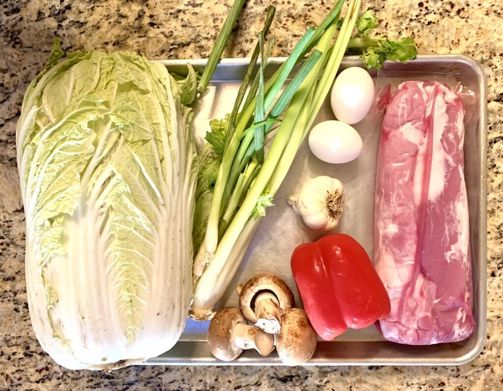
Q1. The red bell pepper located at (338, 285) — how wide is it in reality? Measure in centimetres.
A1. About 8.0 cm

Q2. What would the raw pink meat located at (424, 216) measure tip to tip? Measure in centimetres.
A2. About 27.0 cm

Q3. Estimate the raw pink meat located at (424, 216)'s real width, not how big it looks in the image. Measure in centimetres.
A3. About 9.3 cm

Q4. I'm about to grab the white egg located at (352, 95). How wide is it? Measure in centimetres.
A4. About 4.4 cm

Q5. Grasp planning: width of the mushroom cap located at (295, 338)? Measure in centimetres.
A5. About 4.1 cm

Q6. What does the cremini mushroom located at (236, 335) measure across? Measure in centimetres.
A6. About 5.0 cm

